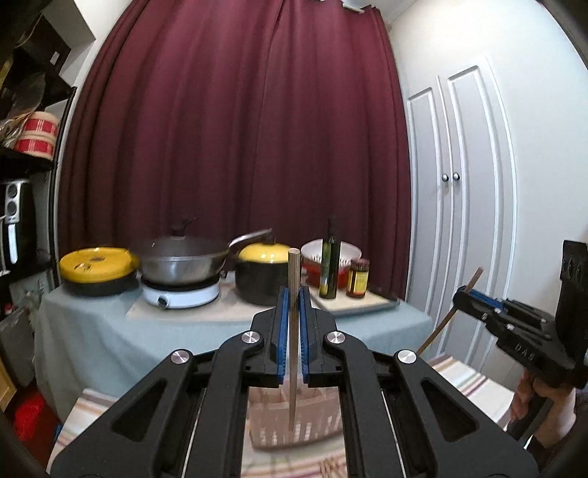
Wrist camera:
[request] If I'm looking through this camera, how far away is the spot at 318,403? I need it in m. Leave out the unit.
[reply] 0.268
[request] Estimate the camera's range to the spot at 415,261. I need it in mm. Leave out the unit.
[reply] 1107
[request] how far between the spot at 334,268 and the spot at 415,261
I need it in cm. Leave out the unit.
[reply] 67.1
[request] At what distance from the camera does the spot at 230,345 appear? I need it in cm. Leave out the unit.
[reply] 7.1
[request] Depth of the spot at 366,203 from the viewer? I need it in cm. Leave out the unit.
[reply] 110.5
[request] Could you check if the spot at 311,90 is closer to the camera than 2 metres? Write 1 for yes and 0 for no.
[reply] 1
